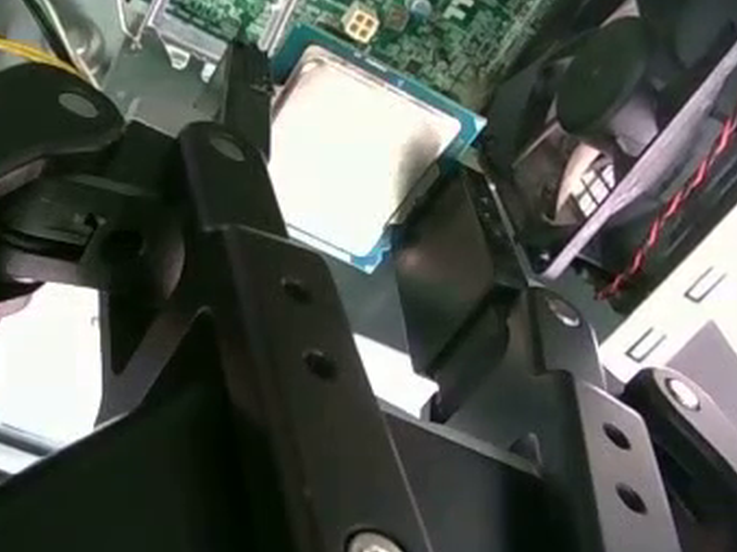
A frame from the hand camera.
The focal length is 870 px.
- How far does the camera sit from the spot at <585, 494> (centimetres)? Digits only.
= 8.9
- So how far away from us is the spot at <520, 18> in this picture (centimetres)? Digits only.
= 33.7
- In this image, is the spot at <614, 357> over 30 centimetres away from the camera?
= no
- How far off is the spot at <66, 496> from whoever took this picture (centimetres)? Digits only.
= 6.5
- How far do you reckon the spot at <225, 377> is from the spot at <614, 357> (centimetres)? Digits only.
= 16.8
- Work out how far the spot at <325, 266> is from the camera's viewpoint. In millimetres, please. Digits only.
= 97
